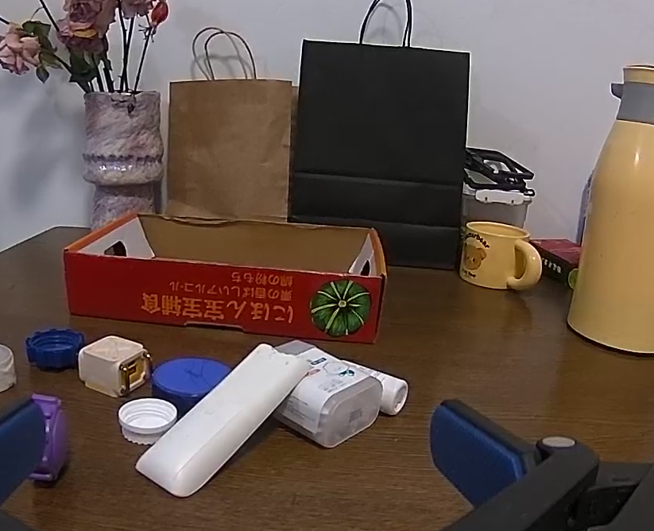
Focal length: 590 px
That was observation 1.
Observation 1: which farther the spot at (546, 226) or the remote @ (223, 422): The spot at (546, 226)
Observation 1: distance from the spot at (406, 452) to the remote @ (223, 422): 135 millimetres
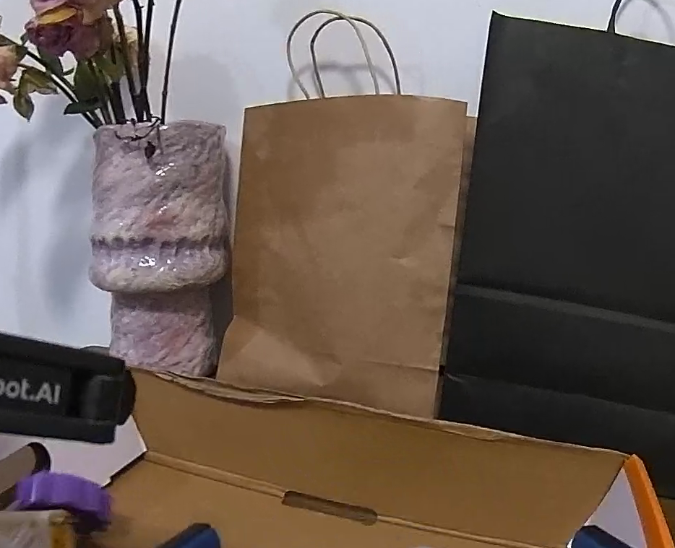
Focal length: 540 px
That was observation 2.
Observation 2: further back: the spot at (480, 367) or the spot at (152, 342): The spot at (152, 342)
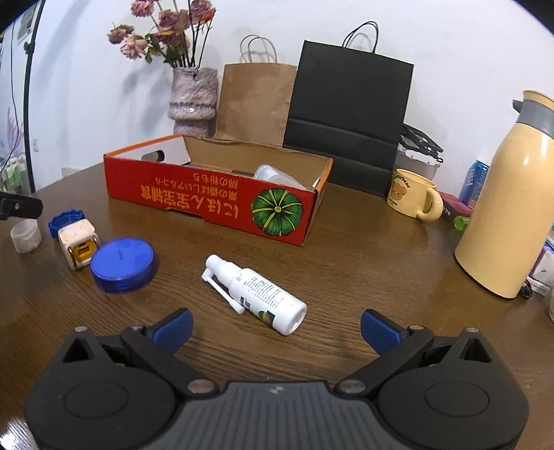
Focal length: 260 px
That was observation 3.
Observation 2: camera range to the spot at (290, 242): 463 millimetres
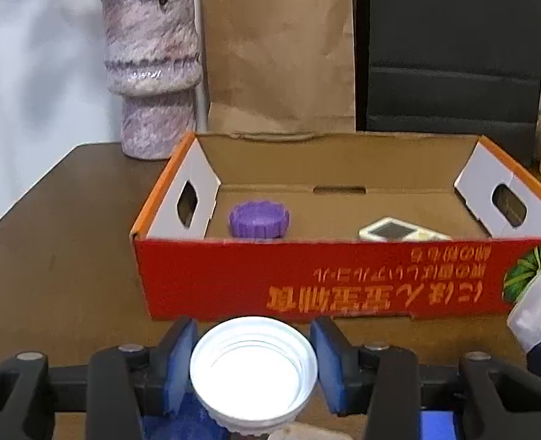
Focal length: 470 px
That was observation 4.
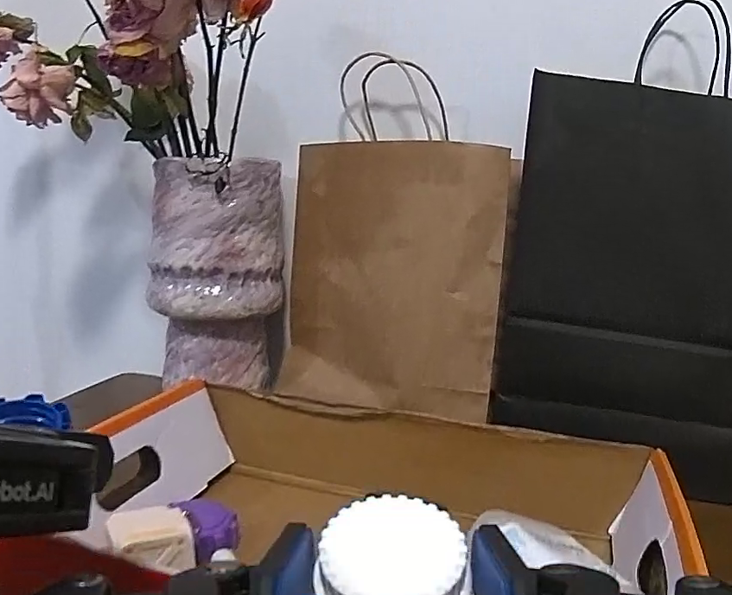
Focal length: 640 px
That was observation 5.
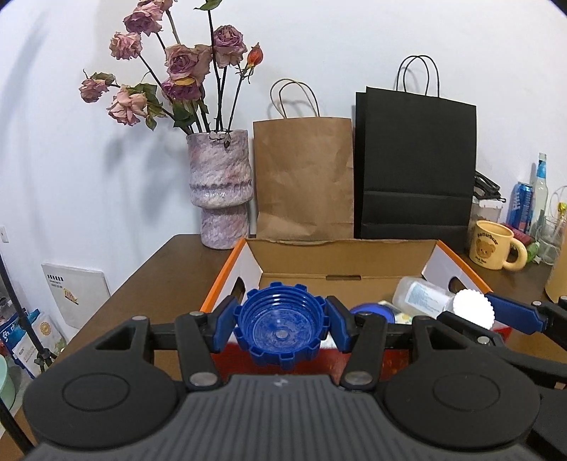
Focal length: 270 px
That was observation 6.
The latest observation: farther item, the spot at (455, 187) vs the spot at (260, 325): The spot at (455, 187)
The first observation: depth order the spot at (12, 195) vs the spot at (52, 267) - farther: The spot at (12, 195)
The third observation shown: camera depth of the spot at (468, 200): 554 millimetres
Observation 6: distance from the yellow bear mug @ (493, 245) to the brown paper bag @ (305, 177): 421 millimetres
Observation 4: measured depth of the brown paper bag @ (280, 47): 596 millimetres
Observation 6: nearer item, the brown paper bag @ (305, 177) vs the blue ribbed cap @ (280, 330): The blue ribbed cap
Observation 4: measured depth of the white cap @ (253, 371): 134 millimetres
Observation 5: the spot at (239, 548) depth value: 364 millimetres
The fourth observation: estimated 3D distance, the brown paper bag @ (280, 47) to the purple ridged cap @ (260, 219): 291 millimetres
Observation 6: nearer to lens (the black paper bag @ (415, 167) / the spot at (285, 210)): The black paper bag @ (415, 167)
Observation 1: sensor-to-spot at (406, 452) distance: 408 millimetres
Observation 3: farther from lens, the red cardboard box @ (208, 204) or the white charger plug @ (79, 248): The red cardboard box
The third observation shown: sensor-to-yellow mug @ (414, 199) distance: 460 millimetres
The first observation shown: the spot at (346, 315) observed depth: 582 millimetres
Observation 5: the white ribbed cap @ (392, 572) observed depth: 130 millimetres
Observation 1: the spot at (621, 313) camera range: 608 millimetres
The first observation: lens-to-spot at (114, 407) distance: 423 millimetres
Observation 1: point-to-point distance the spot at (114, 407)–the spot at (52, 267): 410 millimetres
